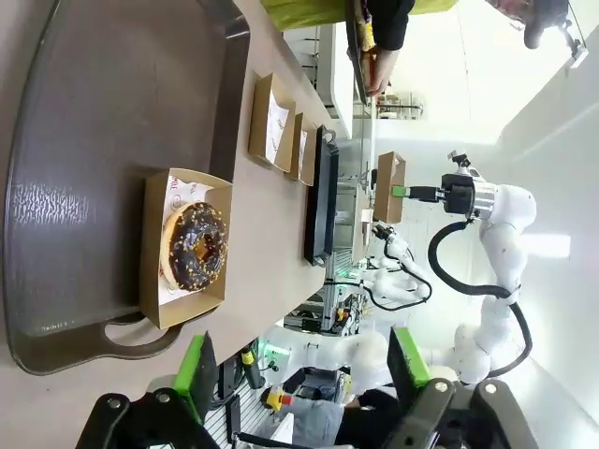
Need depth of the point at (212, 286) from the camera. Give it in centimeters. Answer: 38.9 cm
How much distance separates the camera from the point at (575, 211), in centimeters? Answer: 207.2 cm
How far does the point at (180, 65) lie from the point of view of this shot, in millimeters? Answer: 319 mm
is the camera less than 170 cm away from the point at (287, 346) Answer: Yes
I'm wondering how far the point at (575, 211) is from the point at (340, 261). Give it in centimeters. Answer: 204.1 cm
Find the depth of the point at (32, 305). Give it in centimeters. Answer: 17.7 cm
